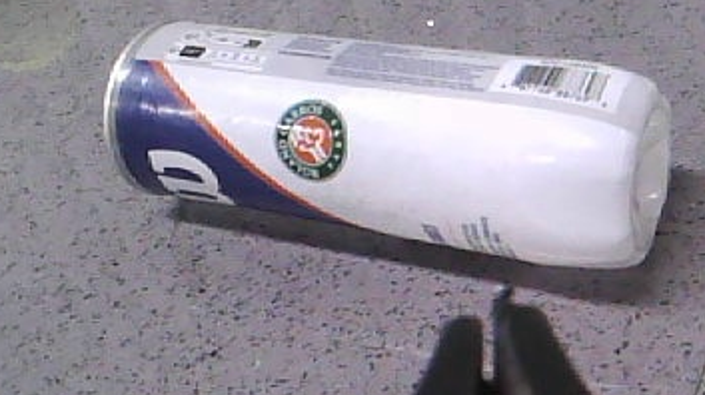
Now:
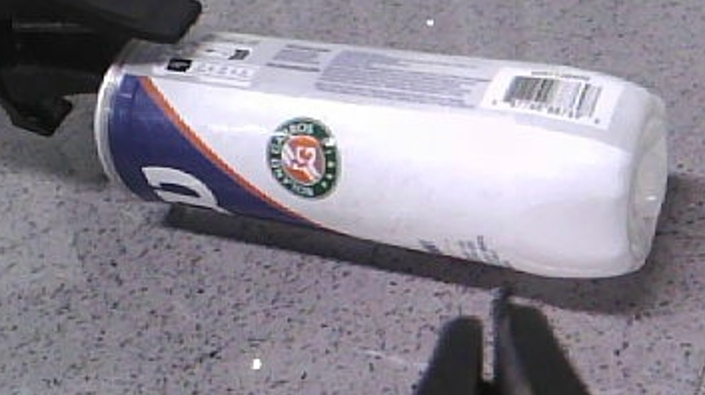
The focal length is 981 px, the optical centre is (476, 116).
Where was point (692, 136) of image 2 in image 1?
[692, 136]
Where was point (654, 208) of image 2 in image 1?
[655, 206]
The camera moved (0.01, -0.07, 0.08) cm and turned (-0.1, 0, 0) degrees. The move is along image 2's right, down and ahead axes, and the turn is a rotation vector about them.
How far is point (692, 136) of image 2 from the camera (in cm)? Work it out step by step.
Match in image 1: (692, 136)
Lens distortion: small
Without the rotation = (692, 136) rotated by (0.1, 0, 0) degrees = (692, 134)
Shift in y = 134 - 136 = -2 px, too small to triangulate
Estimated depth: about 40.7 cm
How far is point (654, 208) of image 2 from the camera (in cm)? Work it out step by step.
Match in image 1: (655, 206)
Lens distortion: small
Without the rotation = (655, 206) rotated by (0.1, 0, 0) degrees = (655, 204)
Shift in y = 204 - 208 = -4 px, too small to triangulate
Estimated depth: about 34.0 cm
